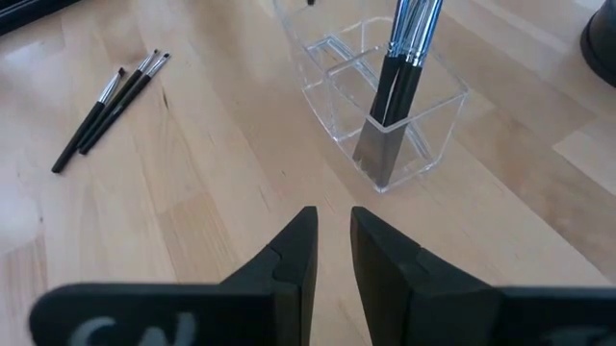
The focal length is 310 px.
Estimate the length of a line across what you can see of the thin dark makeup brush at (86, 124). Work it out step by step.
True size ≈ 13.3 cm
Edges: (55, 172), (124, 69)
Size in pixels = √((124 - 55)² + (172 - 69)²) = 124 px
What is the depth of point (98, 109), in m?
0.317
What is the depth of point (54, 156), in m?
0.304
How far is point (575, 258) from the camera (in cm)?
18.6
